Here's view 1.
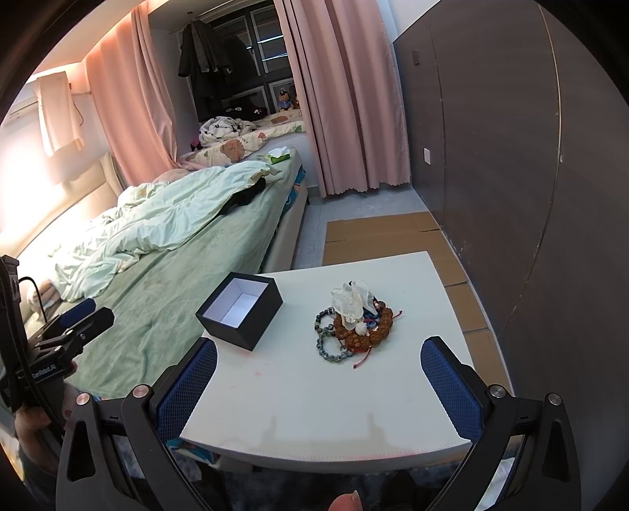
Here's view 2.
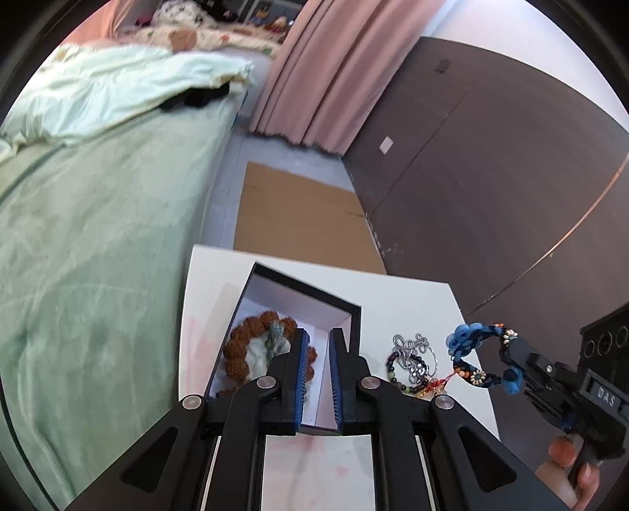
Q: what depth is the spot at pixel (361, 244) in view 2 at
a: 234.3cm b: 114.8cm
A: b
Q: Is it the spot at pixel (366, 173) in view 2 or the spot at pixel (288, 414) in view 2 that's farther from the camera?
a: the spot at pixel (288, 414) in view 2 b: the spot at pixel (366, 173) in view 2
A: b
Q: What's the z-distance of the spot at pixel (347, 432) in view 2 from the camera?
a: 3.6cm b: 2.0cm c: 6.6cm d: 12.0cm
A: c
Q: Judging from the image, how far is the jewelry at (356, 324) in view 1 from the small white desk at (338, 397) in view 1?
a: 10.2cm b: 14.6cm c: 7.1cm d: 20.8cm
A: a
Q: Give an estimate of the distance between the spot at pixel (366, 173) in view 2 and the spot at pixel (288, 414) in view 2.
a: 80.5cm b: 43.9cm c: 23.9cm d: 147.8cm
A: d
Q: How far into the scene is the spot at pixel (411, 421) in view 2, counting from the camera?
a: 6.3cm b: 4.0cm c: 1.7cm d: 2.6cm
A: a
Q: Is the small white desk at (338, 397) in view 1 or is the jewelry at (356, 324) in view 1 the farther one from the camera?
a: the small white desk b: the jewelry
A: b
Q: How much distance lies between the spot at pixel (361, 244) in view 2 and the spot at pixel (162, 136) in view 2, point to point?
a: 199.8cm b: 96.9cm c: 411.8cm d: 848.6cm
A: b
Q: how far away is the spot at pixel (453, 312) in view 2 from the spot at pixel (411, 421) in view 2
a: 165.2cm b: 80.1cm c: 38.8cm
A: c
